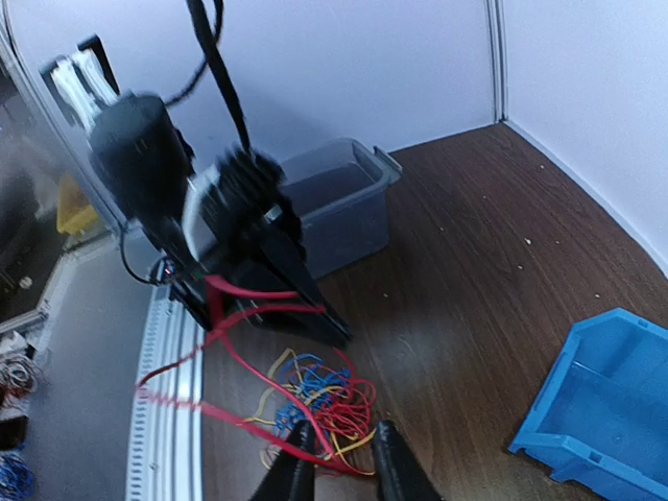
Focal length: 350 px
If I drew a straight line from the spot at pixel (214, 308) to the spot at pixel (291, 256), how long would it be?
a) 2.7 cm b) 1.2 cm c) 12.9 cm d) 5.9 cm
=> d
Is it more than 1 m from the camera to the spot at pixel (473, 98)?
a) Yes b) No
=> b
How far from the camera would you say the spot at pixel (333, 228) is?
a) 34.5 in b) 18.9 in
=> b
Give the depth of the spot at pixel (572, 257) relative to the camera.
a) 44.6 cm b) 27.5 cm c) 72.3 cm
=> a
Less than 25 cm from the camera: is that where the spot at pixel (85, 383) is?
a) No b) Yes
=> a
